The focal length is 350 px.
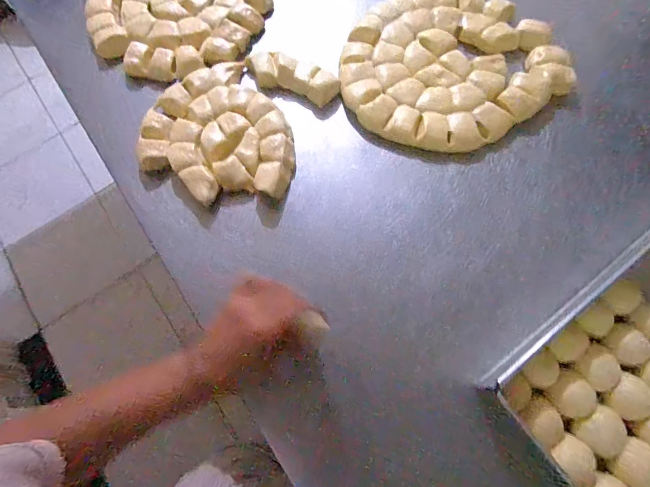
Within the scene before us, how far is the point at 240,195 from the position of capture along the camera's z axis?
0.456 meters

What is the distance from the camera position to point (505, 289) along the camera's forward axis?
40.2cm

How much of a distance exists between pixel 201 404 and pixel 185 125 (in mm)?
358

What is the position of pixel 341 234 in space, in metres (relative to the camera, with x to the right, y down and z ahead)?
(0.021, -0.011, 0.436)

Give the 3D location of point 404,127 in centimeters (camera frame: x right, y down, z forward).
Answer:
(10.8, -15.8, 47.3)

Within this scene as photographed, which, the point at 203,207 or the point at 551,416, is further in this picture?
the point at 203,207

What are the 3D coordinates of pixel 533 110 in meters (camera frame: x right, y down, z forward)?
(0.285, -0.182, 0.476)

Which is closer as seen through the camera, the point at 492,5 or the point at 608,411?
the point at 608,411

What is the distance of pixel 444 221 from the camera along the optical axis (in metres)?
0.441

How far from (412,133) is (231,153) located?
0.804 ft

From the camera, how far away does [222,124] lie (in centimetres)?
47.8

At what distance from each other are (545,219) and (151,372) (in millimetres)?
474

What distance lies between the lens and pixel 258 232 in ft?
1.447

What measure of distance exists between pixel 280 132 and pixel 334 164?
8.4cm

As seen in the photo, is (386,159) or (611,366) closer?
(611,366)

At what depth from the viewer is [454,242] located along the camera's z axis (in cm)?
42.8

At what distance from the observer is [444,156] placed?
18.42 inches

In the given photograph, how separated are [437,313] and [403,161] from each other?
0.206 meters

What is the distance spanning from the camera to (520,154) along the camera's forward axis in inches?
18.55

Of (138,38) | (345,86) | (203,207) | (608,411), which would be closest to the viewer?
(608,411)

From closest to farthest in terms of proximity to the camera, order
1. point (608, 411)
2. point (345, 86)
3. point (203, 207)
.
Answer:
point (608, 411)
point (203, 207)
point (345, 86)

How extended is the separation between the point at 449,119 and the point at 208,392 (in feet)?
1.434

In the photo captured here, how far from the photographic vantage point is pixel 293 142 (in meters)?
0.483
